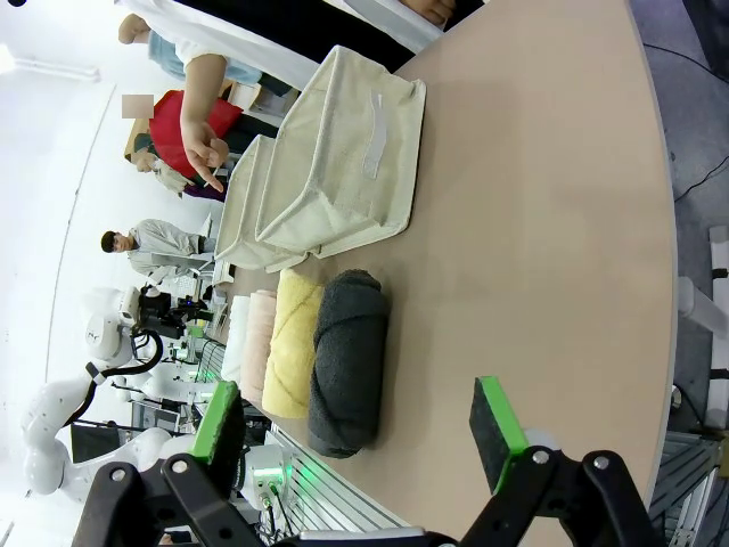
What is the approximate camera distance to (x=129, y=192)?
5.15 m

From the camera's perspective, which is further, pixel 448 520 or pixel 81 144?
pixel 81 144

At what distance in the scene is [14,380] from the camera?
3.85 meters

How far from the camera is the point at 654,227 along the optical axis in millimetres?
230

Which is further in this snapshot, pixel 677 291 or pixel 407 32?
pixel 407 32

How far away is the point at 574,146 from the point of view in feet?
0.98

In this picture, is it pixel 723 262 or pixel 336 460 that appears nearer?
pixel 336 460

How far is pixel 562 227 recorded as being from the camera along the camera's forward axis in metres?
0.30

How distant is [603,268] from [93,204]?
6.06 metres

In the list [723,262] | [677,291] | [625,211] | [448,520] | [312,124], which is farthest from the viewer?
[723,262]

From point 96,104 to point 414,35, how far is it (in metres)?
6.12

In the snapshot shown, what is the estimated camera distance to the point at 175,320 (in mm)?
898

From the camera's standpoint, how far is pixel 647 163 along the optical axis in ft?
0.78

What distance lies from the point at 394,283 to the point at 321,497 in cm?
61.9

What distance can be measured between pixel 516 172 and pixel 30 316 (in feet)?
19.26

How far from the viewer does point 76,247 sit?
15.085 ft

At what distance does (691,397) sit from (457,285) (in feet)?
3.04

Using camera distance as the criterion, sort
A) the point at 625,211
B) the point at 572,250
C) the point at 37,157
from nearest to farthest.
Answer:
the point at 625,211, the point at 572,250, the point at 37,157

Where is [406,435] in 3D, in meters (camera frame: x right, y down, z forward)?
(0.043, 0.164, 0.418)

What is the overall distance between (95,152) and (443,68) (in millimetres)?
5982

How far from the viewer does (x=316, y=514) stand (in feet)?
2.81

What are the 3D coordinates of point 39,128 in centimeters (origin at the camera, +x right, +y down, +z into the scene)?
(-452.9, -212.3, 418.7)

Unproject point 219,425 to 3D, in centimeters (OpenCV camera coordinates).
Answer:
(-4.1, 4.0, 10.6)
